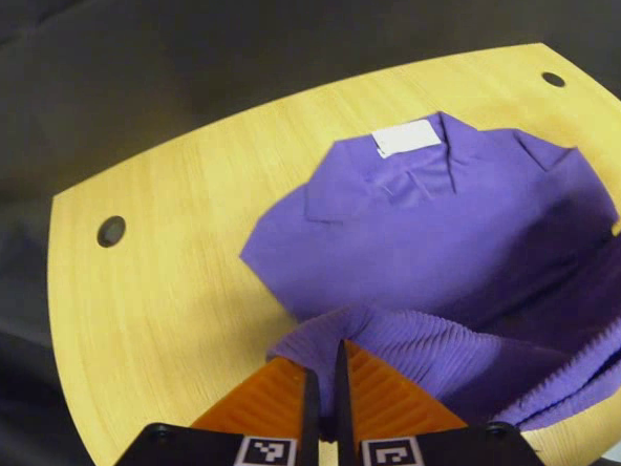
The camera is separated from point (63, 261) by 46.6 cm.
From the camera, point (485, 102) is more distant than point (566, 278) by 16.7 cm.
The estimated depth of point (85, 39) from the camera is 25.8 cm.
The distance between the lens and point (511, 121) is 47.0 cm.
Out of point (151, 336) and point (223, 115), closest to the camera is point (151, 336).
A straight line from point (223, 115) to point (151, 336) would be 40.3 cm long.
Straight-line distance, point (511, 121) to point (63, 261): 81.9 cm.
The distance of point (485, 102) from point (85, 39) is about 61.8 cm.
